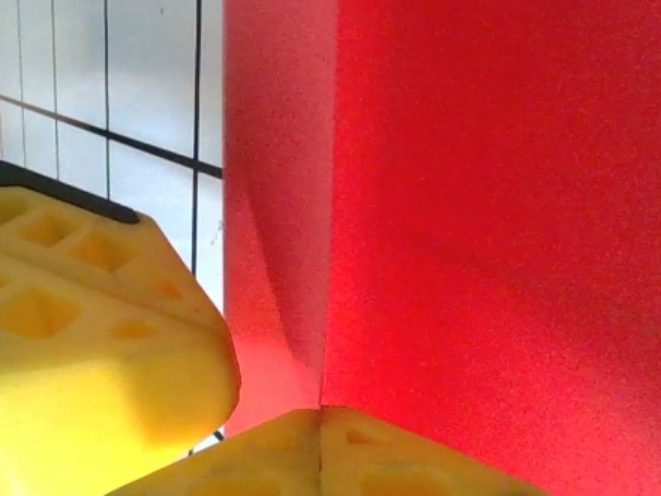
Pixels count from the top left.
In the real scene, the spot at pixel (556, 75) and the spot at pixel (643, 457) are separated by 66 mm, point to point.
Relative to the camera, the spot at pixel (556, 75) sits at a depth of 103 mm.
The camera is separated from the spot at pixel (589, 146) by 100 mm.
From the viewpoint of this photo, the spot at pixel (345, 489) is 68 mm away.
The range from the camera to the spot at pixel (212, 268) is 216 mm.
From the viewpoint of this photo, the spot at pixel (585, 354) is 106 mm away.
